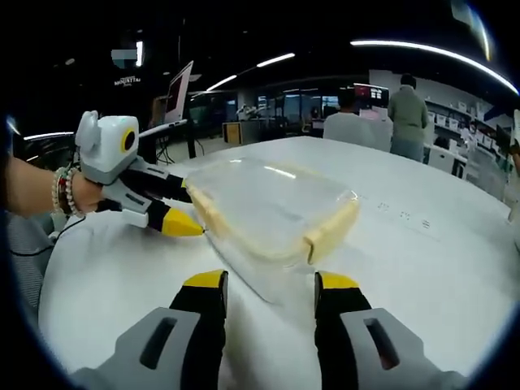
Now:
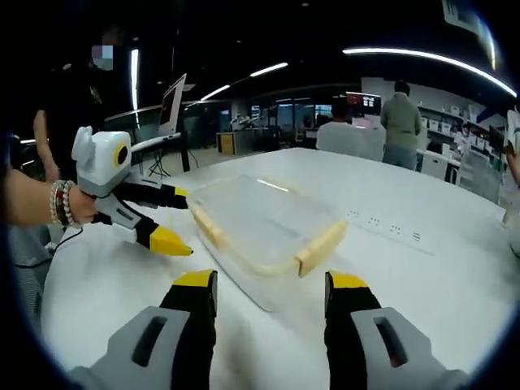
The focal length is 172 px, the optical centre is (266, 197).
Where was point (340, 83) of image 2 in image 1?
[348, 75]
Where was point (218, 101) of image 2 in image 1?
[224, 92]
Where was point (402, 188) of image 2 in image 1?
[410, 178]
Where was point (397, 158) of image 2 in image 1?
[404, 150]
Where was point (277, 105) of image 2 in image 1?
[284, 95]
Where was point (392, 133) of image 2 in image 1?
[398, 126]
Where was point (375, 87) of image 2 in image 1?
[383, 80]
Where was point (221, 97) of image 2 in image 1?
[227, 87]
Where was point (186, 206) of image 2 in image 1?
moved
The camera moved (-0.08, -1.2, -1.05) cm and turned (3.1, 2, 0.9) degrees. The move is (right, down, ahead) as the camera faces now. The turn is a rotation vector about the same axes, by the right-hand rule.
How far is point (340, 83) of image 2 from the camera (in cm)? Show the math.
Match in image 1: (348, 75)
Lens distortion: too large to triangulate
Depth ≈ 400.0 cm
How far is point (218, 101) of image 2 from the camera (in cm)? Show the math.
Match in image 1: (224, 92)
Lens distortion: too large to triangulate
Depth ≈ 502.9 cm
